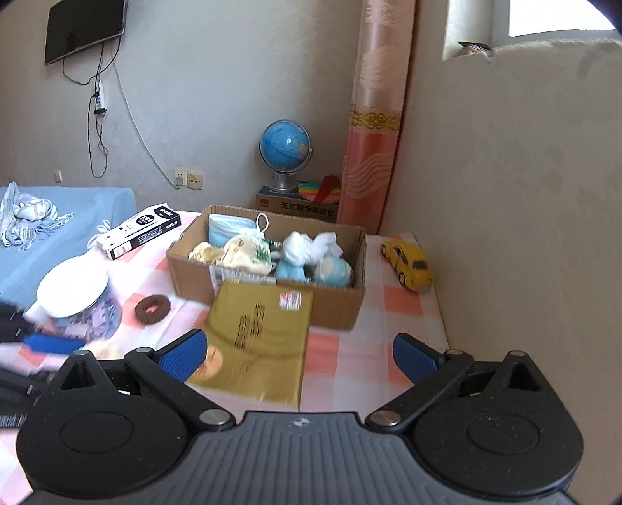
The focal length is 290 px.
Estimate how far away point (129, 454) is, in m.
0.039
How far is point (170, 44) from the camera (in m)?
0.964
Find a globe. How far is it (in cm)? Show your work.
Pixel: (286, 149)
Edges: (263, 160), (311, 147)
Span in the image = √((311 - 263)² + (160 - 147)²) = 50 px
True span ≈ 19.5 cm
Depth = focal length · true span / span in the image = 290 · 19.5 / 50 = 113.1 cm
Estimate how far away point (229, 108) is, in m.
1.147
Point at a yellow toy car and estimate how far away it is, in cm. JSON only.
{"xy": [409, 262], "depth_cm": 40.4}
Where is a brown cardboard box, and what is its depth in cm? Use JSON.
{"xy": [335, 307], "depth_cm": 30.7}
